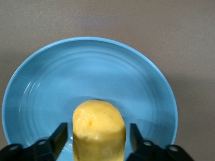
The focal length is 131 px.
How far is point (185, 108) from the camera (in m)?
0.167
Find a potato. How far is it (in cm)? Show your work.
Position in the image: (98, 129)
Endpoints: (72, 130), (125, 130)
Apparent span = 125 - 72 = 53 px
Real span: about 5.6 cm
Depth = focal length * real span / apparent span = 131 * 5.6 / 53 = 13.8 cm
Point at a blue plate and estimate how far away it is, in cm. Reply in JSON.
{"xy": [91, 70], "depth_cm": 15.2}
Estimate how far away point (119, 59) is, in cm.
14.4
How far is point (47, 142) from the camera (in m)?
0.111
